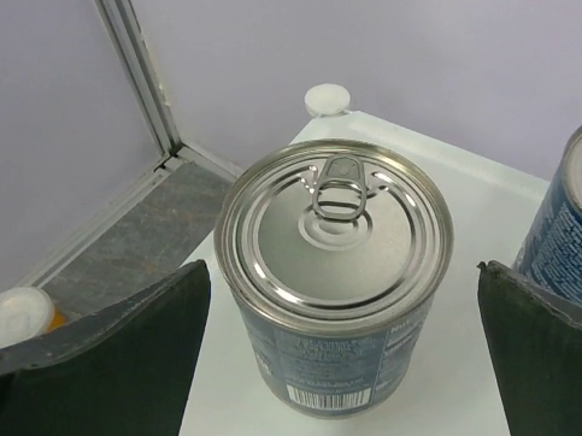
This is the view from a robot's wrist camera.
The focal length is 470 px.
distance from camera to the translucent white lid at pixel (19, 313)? 44.1 centimetres
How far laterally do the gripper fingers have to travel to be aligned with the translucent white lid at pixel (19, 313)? 30.9 centimetres left
